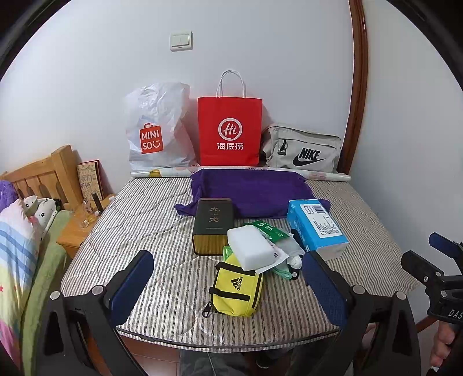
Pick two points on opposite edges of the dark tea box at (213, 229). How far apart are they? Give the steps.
Physical span ~ 12.8 cm
Endpoints: (213, 198), (213, 256)
Apparent span = 256 - 198 = 58 px
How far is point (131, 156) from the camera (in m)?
0.585
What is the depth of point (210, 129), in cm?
60.0
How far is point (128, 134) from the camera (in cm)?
55.3
